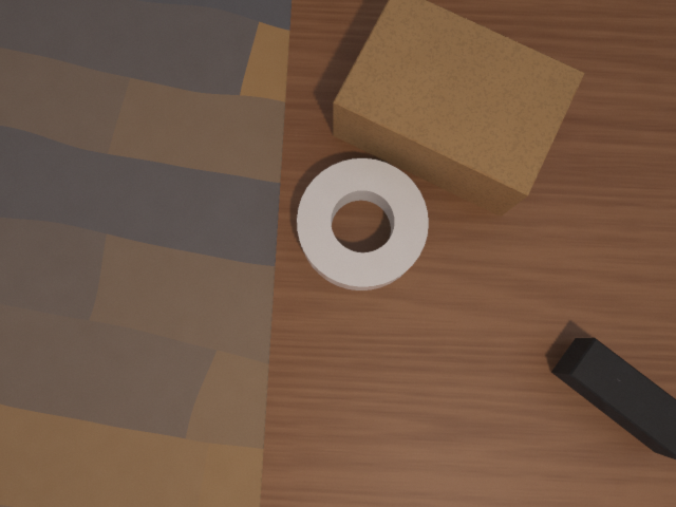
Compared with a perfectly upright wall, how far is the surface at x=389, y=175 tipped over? Approx. 90 deg
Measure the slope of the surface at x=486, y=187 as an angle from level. Approx. 90 deg
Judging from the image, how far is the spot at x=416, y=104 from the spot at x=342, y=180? Approx. 52 mm
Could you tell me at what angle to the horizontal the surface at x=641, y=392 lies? Approx. 0 deg
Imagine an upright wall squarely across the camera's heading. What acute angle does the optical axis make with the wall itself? Approx. 9 deg
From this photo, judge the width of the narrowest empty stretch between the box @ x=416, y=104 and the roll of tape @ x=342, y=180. Approx. 7 mm
